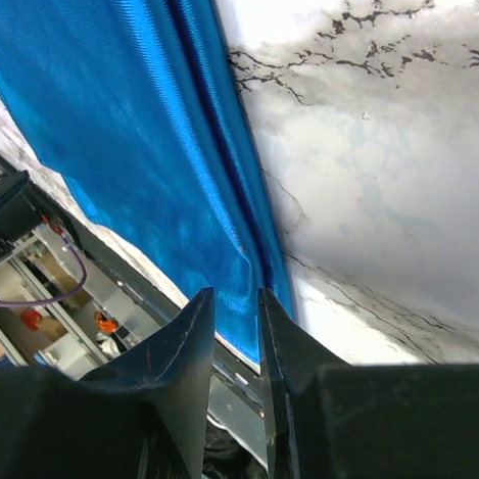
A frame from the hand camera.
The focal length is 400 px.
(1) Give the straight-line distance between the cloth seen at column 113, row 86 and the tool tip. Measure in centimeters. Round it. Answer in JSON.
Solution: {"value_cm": 10}
